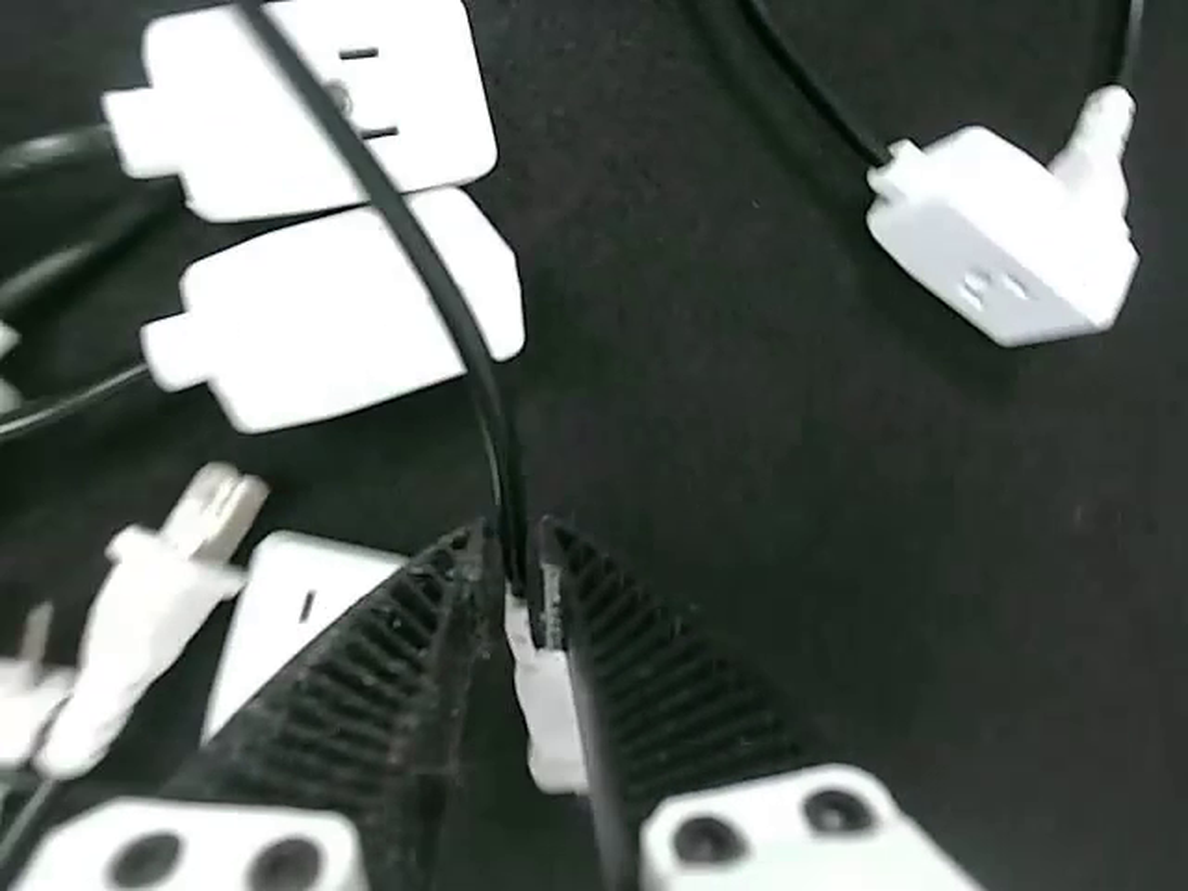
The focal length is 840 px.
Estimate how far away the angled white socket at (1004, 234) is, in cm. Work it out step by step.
Physical size ≈ 5.2 cm
Opposite edges: (898, 263), (1128, 202)
Size in pixels = √((1128 - 898)² + (263 - 202)²) = 238 px
Distance = focal length × physical size / size in pixels = 840 × 5.2 / 238 = 18.4 cm
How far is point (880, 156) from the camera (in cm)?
18.3
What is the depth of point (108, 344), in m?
0.15
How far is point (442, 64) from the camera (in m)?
0.13
